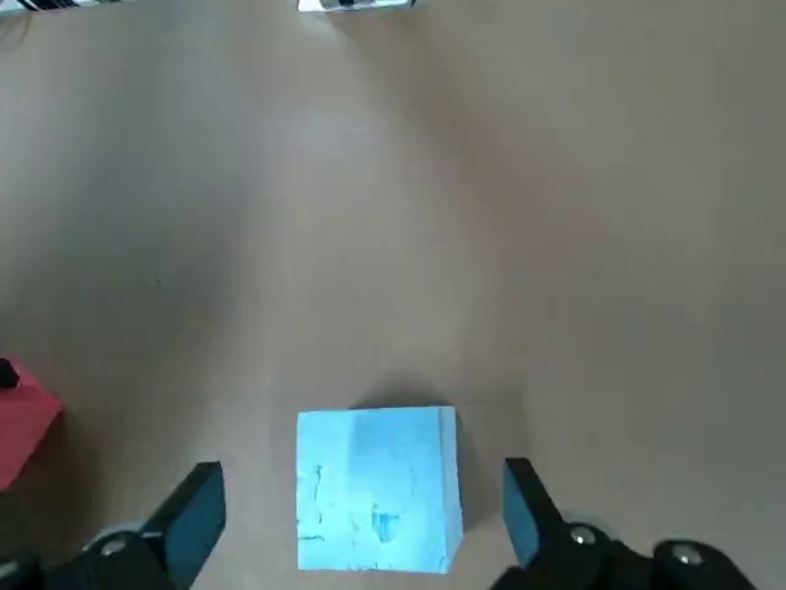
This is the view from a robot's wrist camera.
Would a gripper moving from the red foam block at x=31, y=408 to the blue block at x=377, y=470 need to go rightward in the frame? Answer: yes
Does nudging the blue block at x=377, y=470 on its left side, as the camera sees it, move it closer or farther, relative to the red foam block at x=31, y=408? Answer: farther
